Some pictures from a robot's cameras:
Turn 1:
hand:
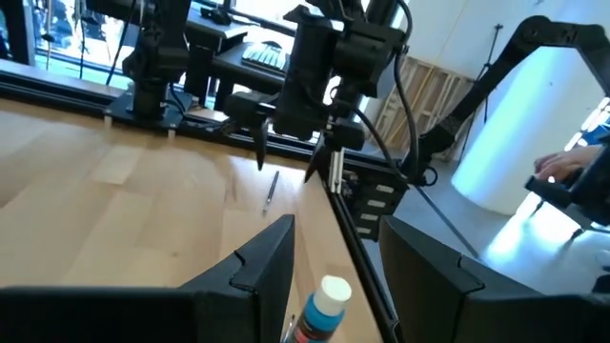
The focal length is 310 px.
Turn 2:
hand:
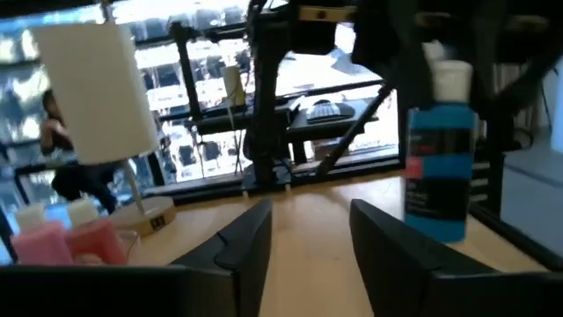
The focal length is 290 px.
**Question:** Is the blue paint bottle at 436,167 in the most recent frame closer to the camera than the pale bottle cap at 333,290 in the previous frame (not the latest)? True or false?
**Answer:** true

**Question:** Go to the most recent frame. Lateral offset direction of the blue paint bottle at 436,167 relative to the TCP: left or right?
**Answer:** right

